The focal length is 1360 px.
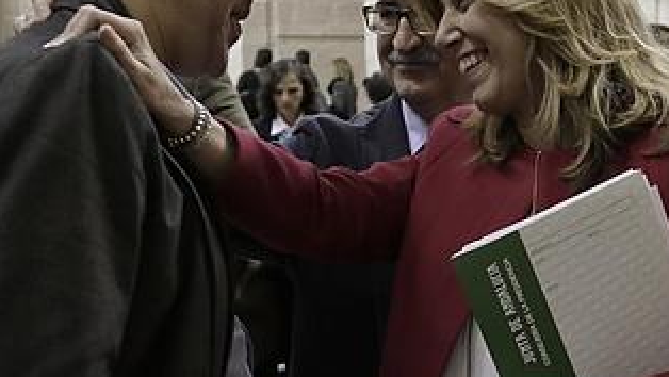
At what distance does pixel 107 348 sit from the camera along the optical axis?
1.30 m

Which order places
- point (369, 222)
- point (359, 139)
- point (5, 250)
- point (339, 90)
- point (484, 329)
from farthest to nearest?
point (339, 90) > point (359, 139) > point (369, 222) > point (484, 329) > point (5, 250)

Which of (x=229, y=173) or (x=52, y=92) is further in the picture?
(x=229, y=173)

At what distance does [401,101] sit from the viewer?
8.55 ft

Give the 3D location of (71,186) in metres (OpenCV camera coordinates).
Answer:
(-0.24, 0.00, 1.29)

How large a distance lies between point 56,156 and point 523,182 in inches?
27.0

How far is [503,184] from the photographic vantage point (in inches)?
69.6

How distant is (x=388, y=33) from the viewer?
261 cm

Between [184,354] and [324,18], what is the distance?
1540 cm

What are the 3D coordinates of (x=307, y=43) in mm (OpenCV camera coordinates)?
(-323, -1766, 16581)

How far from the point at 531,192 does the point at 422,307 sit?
0.21m

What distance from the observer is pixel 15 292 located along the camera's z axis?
4.19 ft

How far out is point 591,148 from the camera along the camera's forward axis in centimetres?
168

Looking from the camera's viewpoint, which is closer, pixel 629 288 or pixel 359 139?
pixel 629 288

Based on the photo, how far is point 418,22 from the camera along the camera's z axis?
246cm

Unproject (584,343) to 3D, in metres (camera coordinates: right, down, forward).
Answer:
(0.30, 0.19, 1.60)

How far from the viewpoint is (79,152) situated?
4.27ft

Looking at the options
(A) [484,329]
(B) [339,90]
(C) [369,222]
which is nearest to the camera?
(A) [484,329]

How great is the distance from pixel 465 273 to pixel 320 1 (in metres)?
15.2

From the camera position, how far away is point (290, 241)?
1875 mm

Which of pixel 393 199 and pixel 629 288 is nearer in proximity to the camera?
pixel 629 288

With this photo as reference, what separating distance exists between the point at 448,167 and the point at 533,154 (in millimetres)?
140

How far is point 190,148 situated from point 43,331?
468 mm
